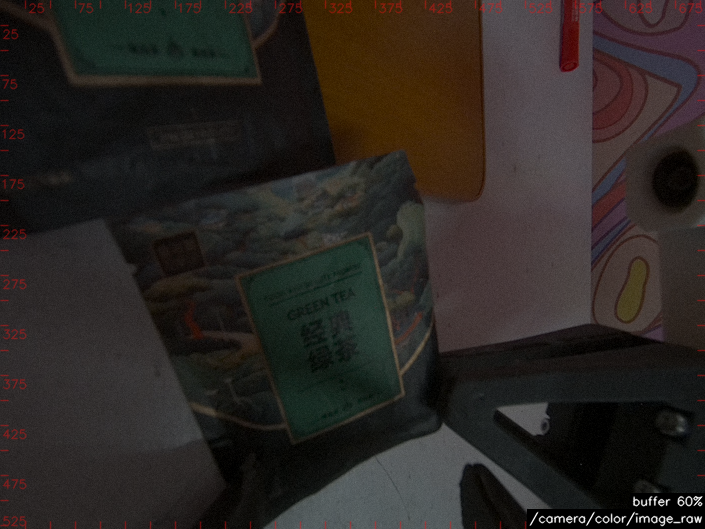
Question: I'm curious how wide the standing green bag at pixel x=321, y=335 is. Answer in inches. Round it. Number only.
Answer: 3

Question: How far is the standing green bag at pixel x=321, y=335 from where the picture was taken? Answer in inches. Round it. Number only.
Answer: 4

